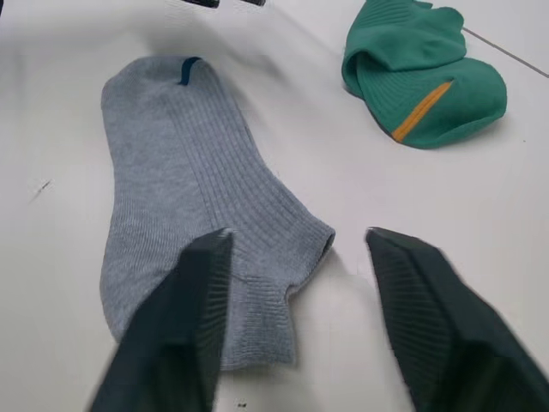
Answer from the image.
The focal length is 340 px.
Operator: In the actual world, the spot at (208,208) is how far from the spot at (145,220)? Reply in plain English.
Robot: 1.1 in or so.
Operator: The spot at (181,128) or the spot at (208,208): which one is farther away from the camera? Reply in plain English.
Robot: The spot at (181,128) is deeper.
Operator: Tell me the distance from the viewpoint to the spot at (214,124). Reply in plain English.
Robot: It's roughly 7.3 in from the lens.
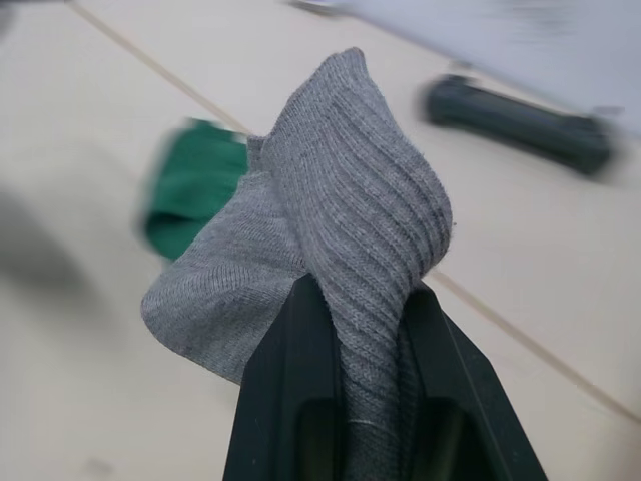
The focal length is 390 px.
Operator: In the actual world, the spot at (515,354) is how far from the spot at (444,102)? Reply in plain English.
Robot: 11.8 in or so.
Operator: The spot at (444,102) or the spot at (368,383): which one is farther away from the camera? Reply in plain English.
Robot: The spot at (444,102) is deeper.
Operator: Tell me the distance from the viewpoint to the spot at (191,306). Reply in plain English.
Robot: It's roughly 3.9 in from the lens.
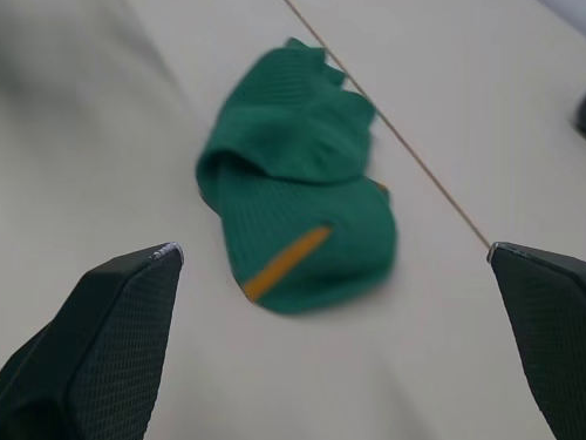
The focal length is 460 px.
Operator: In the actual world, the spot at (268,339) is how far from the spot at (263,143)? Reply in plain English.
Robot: 3.7 in or so.
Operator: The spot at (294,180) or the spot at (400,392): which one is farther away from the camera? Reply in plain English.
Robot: The spot at (294,180) is deeper.
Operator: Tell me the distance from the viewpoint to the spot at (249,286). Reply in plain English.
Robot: It's roughly 7.1 in from the lens.
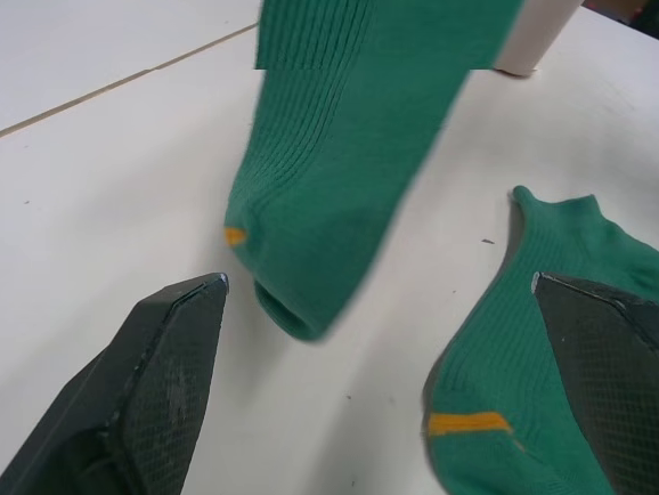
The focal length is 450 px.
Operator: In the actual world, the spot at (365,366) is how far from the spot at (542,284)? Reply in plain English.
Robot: 3.8 in or so.
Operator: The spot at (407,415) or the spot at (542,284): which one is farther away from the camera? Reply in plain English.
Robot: The spot at (407,415) is deeper.
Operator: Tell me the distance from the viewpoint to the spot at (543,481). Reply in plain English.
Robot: It's roughly 6.1 in from the lens.
